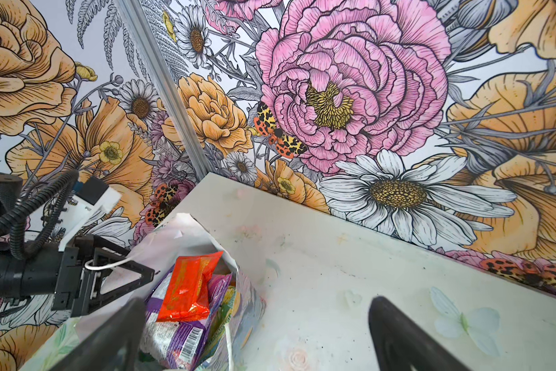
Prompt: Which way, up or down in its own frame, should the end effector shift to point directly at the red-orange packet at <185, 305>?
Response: down

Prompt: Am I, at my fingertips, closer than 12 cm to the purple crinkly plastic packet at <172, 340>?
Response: no

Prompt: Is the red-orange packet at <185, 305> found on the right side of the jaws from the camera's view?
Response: no

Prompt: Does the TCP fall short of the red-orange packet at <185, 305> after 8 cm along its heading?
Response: yes

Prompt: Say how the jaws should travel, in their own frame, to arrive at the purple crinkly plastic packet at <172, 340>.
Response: left 11.0 cm, down 22.6 cm and forward 12.0 cm

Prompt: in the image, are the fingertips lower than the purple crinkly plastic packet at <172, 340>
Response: no

